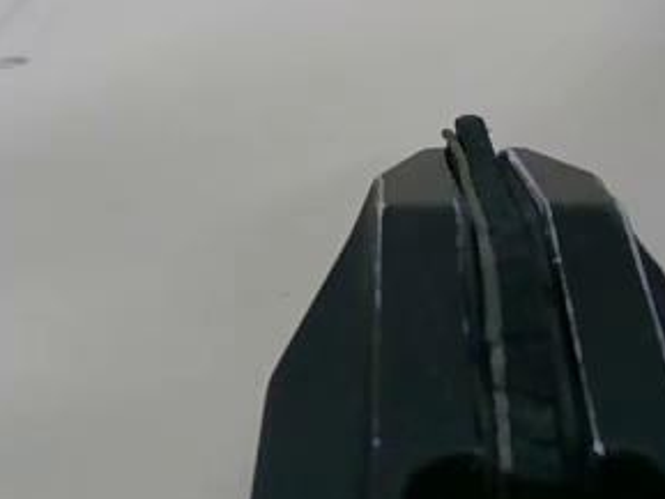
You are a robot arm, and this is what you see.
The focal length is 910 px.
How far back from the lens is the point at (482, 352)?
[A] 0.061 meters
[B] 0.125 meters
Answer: [A] 0.061 meters
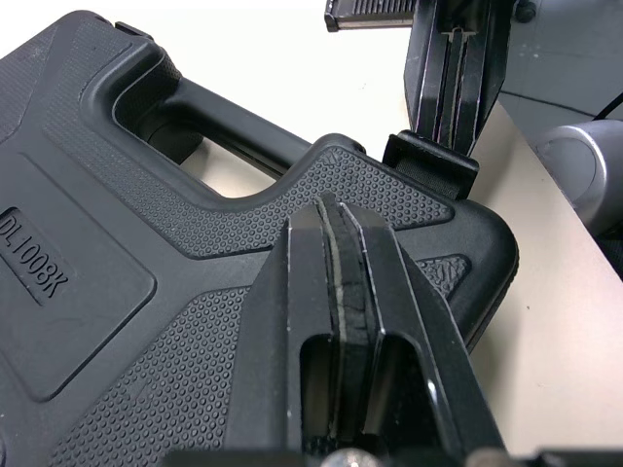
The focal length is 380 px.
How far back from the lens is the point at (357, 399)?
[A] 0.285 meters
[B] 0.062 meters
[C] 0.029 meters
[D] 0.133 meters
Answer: [B] 0.062 meters
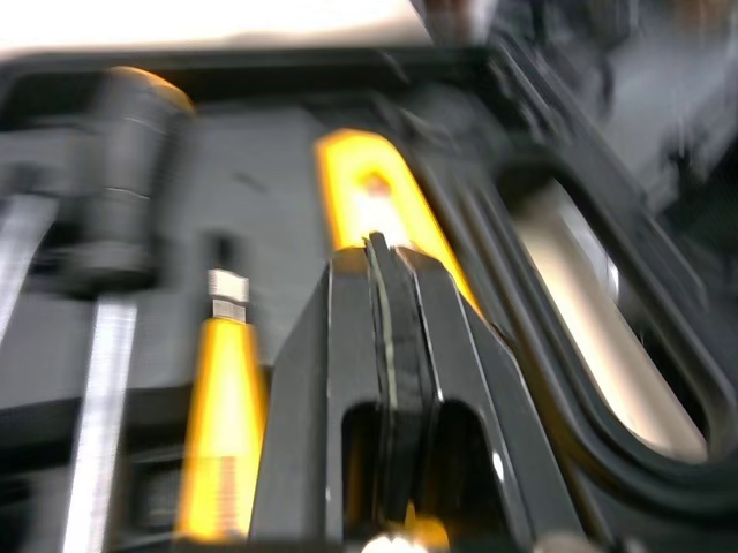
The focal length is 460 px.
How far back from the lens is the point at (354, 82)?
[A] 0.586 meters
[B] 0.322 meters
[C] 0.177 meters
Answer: [C] 0.177 meters
